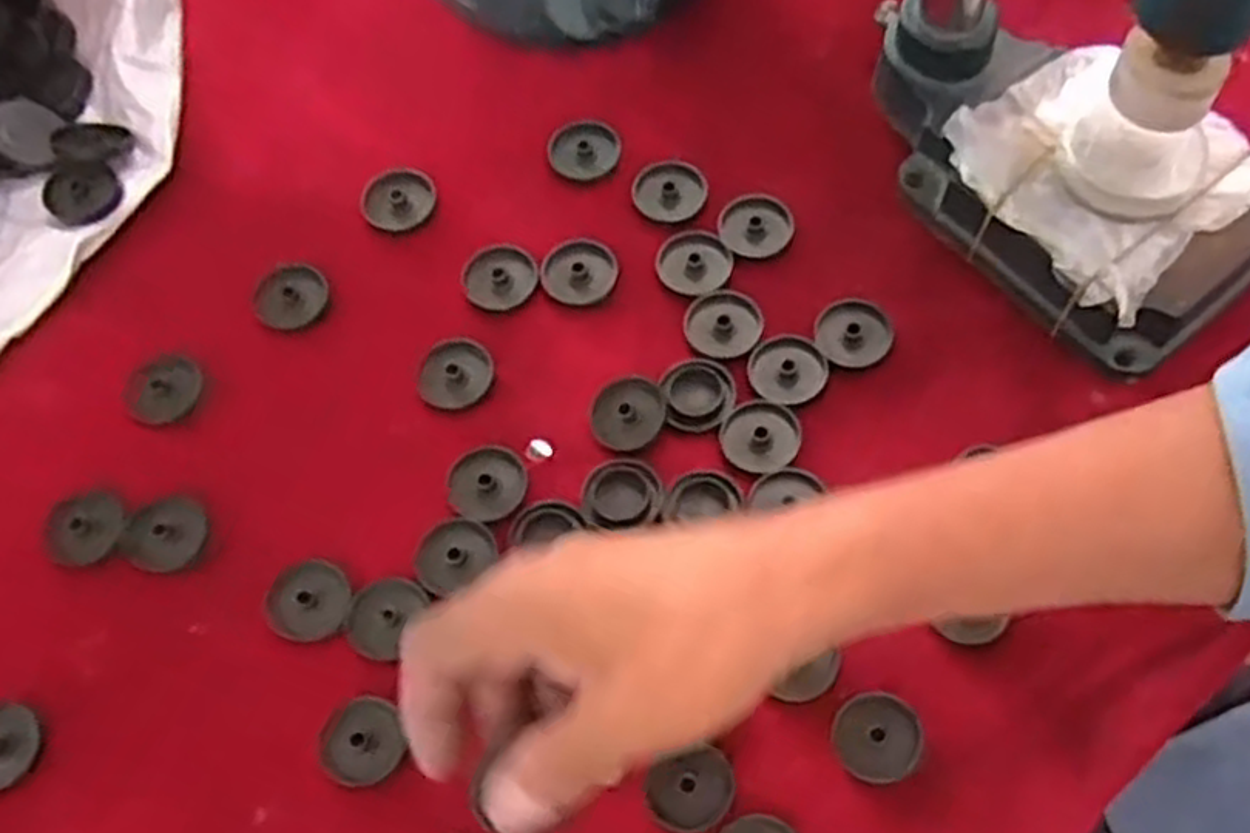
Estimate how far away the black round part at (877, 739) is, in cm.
38.0
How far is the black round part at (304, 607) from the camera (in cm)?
40.2
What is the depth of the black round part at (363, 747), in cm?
38.1
